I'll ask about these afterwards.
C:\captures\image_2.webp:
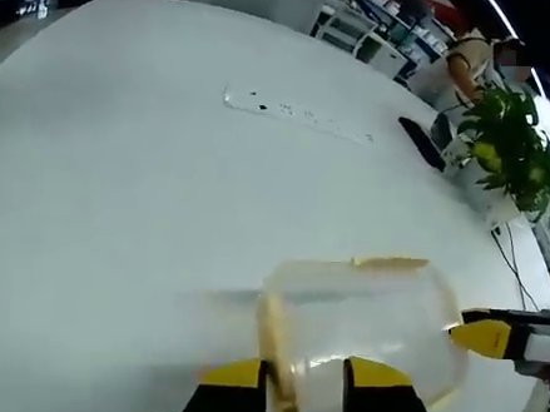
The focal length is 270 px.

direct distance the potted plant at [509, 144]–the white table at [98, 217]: 721 millimeters
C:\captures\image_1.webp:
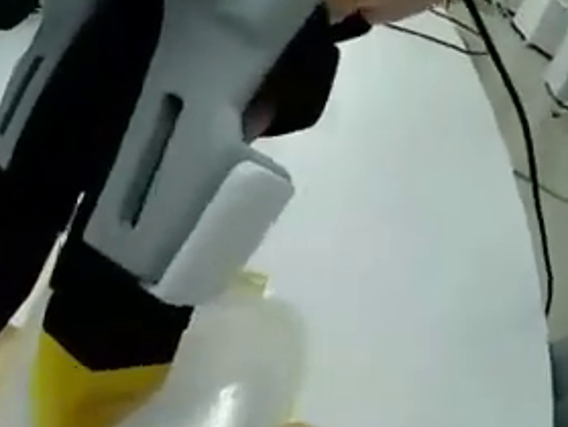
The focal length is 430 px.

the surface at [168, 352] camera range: 96 millimeters
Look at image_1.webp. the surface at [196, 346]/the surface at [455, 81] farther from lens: the surface at [455, 81]
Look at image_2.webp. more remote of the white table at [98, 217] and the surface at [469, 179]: the surface at [469, 179]
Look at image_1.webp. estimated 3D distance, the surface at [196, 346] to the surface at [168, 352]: 137 millimeters
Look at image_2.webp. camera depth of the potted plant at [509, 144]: 414 millimeters
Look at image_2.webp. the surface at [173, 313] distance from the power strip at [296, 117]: 309 millimeters
